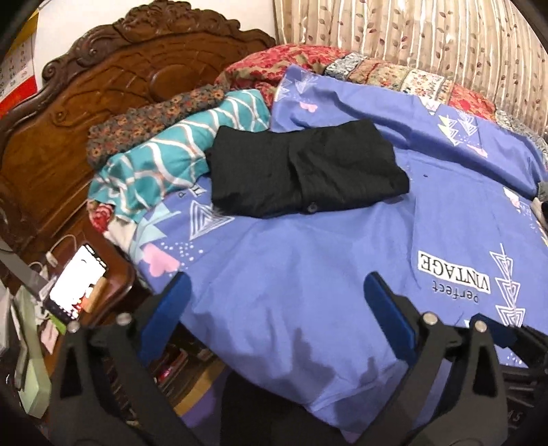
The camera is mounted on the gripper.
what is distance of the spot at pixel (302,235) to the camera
13.1 inches
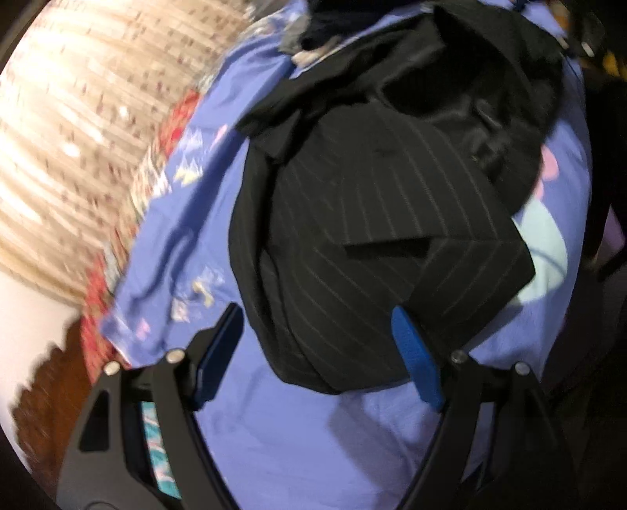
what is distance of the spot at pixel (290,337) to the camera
5.9 inches
